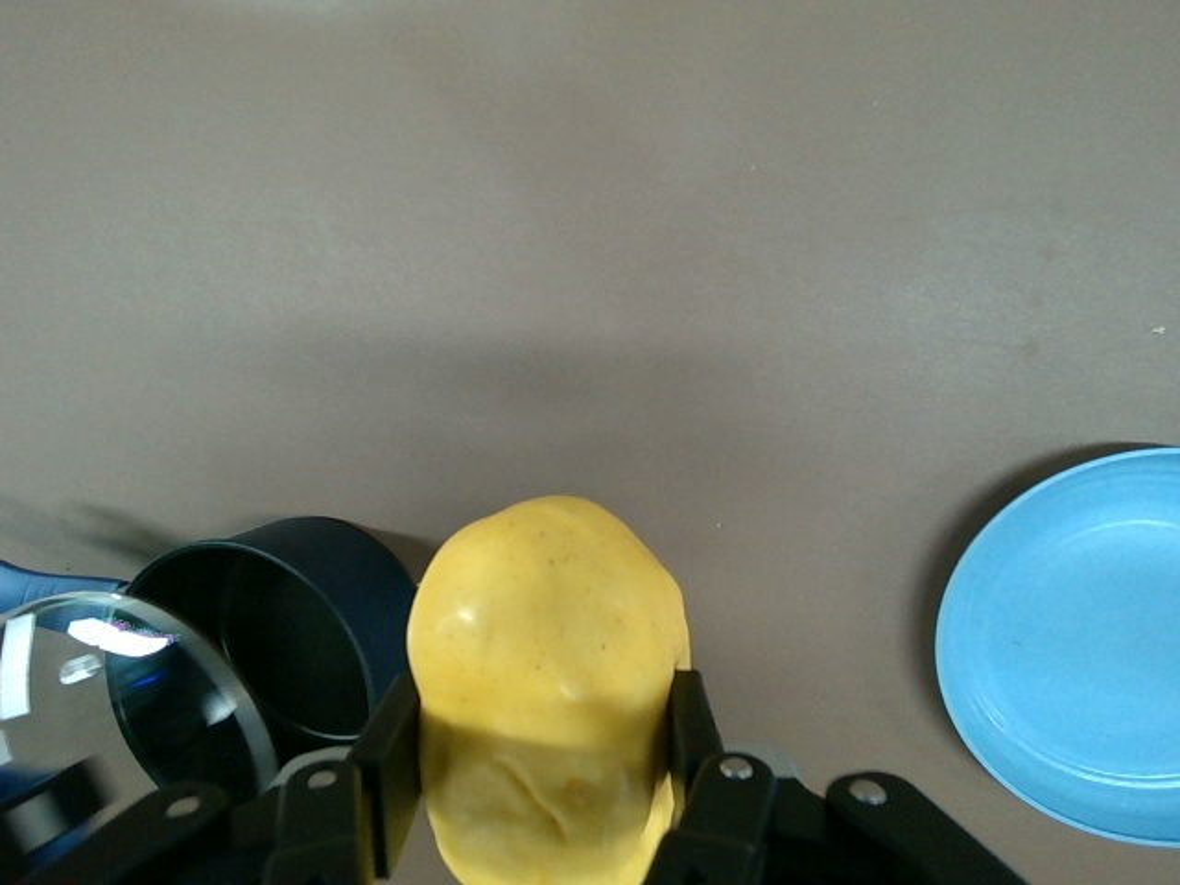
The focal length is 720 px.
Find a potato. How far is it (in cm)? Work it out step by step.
Position in the image: (546, 692)
Endpoints: (417, 690), (670, 690)
Span in pixels = 670 - 417 = 253 px
Real span ≈ 4.9 cm
Distance = focal length * real span / span in pixels = 720 * 4.9 / 253 = 13.9 cm
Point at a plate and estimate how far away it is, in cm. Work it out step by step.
Position in the image: (1073, 649)
Endpoints: (1057, 474), (1057, 819)
Span in pixels = 819 - 474 = 345 px
Real span ≈ 17.6 cm
Distance = focal length * real span / span in pixels = 720 * 17.6 / 345 = 36.7 cm
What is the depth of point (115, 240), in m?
0.460
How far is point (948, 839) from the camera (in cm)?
9.4
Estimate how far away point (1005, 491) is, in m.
0.361
